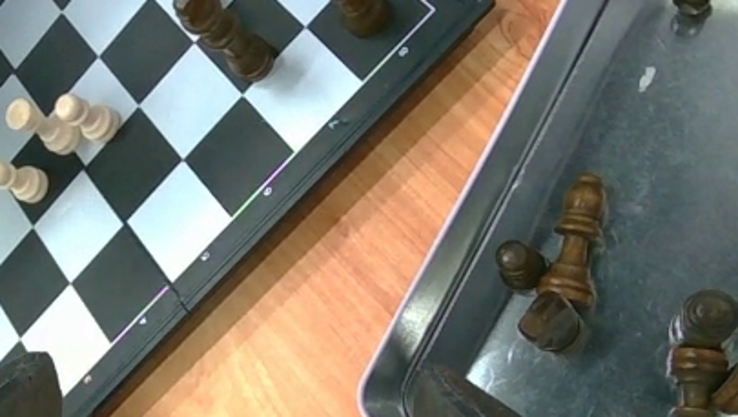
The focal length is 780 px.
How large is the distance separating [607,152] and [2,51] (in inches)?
10.85

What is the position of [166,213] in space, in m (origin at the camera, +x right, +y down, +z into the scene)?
(-0.082, 0.002, 0.310)

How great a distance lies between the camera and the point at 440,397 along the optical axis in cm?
12.6

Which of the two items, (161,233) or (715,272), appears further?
(161,233)

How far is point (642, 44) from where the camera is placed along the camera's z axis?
0.283 meters

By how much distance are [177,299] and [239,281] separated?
2.6 cm

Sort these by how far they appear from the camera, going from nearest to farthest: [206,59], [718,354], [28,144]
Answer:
[718,354], [206,59], [28,144]

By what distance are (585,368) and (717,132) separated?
0.282ft

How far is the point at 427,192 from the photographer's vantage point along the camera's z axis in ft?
0.977

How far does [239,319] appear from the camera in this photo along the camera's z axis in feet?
1.021

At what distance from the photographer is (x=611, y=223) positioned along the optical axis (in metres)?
0.272

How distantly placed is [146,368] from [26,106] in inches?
4.67

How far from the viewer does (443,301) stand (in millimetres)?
249

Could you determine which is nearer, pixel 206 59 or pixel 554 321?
pixel 554 321

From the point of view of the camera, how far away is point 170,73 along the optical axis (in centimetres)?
32.6

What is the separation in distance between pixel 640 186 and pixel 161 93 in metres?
0.188

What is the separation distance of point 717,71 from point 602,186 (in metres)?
0.052

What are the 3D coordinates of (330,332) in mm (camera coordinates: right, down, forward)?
(-15, 48, 297)

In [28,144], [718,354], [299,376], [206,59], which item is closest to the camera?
[718,354]

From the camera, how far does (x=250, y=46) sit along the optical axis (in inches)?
11.65

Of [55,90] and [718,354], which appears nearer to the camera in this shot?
[718,354]

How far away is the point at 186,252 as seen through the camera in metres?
0.303

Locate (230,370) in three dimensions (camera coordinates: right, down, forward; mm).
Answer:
(-56, 65, 307)
